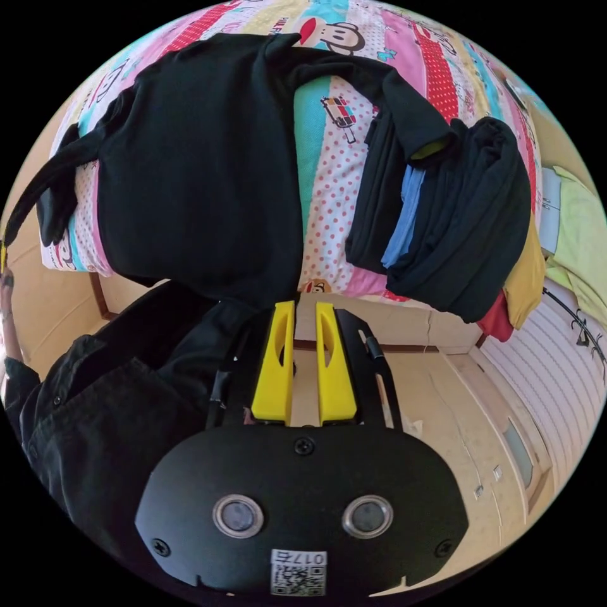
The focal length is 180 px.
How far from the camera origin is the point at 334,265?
30.9cm

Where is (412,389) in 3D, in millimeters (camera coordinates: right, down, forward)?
(778, 566, 1047)

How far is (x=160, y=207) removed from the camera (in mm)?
214

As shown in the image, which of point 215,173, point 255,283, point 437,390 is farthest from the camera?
point 437,390

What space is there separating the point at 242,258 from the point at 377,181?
0.814 feet

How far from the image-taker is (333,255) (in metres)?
0.301

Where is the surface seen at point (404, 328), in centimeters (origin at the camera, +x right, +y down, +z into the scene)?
(84.0, 15.0, 132.0)

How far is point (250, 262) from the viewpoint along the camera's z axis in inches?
11.46

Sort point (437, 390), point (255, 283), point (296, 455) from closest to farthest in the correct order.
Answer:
point (296, 455) < point (255, 283) < point (437, 390)

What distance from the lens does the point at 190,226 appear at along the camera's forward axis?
0.241 meters

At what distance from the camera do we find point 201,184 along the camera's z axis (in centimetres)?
20.8

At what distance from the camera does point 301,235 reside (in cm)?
27.2

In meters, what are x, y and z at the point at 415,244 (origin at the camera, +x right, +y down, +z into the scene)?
(0.170, -0.100, 0.226)

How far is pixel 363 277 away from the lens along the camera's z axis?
0.332 m

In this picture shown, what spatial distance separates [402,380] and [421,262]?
121.7cm

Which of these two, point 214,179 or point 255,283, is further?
point 255,283

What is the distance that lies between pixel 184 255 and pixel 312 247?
233 mm

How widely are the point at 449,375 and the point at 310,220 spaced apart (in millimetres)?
1730

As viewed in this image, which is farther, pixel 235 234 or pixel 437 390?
pixel 437 390

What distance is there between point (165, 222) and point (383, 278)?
425 mm

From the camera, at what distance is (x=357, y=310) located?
1212mm

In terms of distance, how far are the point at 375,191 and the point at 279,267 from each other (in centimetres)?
19.9

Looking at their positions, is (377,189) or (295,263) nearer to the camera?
(377,189)
